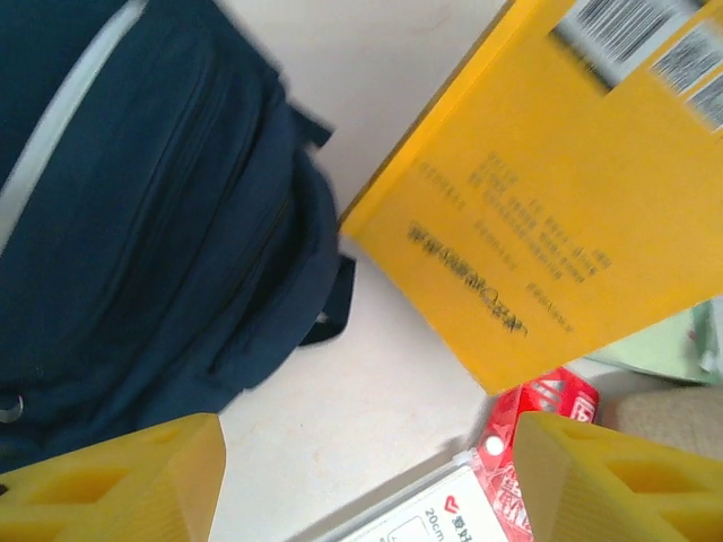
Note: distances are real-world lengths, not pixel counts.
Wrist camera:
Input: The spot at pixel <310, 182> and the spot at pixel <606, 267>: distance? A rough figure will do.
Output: 16 centimetres
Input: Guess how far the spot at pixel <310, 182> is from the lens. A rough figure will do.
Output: 25 centimetres
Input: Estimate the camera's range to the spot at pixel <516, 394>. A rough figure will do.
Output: 32 centimetres
